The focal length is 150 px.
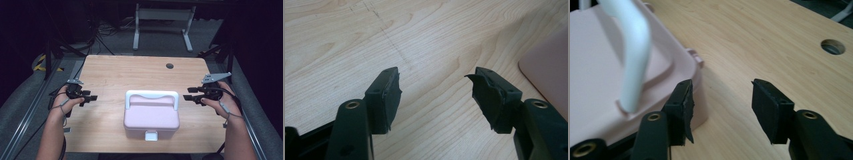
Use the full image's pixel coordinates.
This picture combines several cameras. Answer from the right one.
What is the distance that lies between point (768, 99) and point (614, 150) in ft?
0.255

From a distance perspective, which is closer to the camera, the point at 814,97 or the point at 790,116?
the point at 790,116

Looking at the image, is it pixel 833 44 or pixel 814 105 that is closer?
pixel 814 105

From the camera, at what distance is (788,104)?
0.070 m

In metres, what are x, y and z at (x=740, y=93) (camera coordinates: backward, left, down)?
(-0.288, -0.058, 0.027)

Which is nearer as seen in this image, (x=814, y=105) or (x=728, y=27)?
(x=814, y=105)

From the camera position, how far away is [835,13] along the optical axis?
4.456 feet

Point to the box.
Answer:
(600, 72)

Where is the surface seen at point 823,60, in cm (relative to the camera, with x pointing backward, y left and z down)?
(-31.2, -24.3, -4.2)

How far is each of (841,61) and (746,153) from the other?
281 millimetres

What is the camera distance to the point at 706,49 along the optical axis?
0.358 m

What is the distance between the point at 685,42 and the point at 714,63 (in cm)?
10.5

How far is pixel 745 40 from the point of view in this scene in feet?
1.189

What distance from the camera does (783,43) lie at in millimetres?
346

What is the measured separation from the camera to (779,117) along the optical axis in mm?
72

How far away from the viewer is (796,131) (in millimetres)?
68

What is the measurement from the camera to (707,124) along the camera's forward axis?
262mm

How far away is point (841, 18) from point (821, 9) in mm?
222
